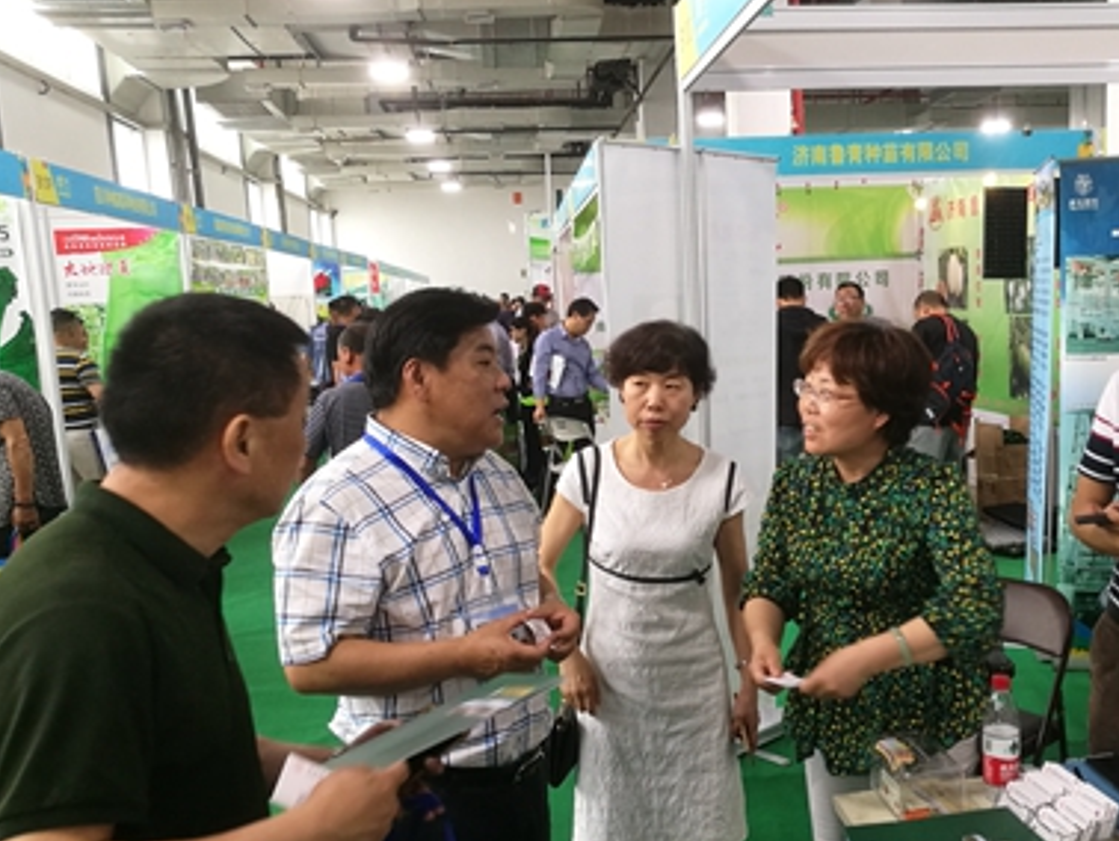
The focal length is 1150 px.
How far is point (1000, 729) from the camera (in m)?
1.998
